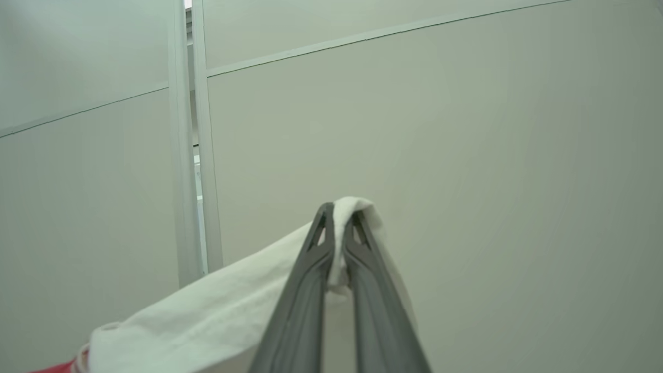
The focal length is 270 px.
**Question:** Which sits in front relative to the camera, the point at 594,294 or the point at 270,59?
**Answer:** point at 594,294

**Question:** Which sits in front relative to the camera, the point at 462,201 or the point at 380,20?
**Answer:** point at 462,201

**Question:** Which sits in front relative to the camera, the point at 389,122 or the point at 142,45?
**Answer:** point at 389,122

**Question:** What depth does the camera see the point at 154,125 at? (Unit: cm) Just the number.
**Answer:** 58.5

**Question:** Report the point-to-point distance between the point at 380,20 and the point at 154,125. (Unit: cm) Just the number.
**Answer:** 53.1

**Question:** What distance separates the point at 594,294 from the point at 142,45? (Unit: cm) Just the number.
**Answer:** 102.9

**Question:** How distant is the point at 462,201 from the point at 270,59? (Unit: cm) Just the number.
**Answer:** 48.8

